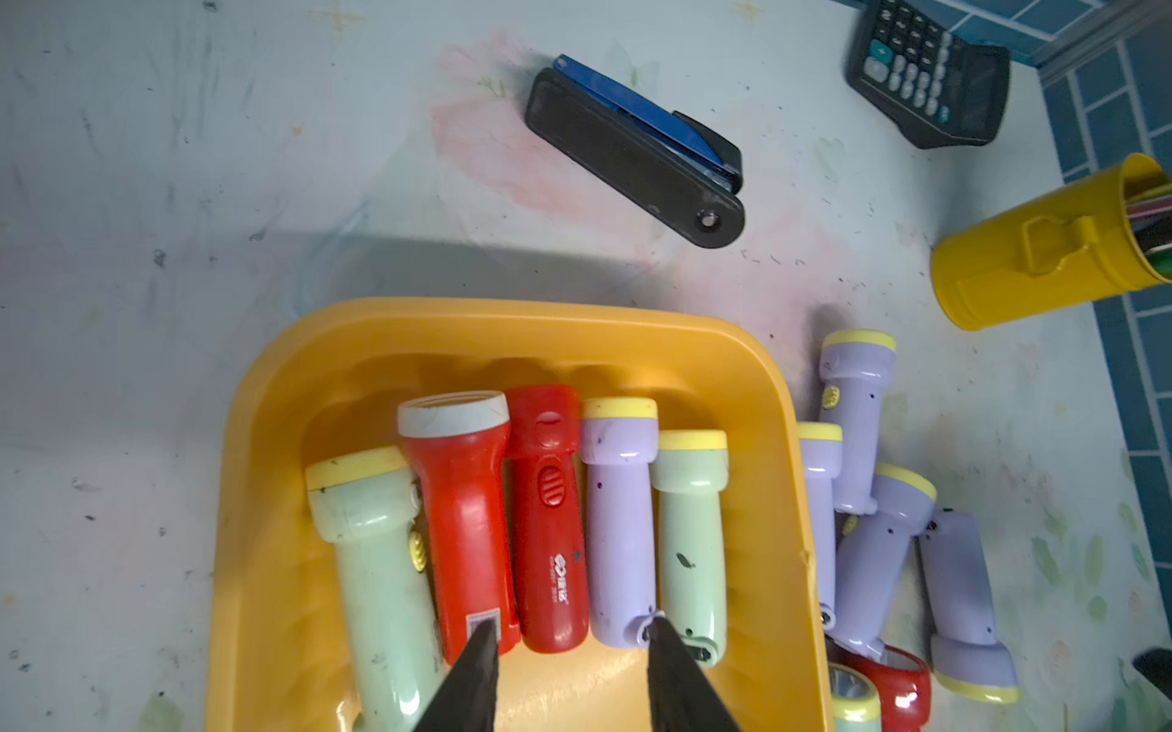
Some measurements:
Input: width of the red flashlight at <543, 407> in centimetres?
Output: About 3.3 cm across.
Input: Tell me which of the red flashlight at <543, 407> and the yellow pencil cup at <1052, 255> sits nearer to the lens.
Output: The red flashlight is closer.
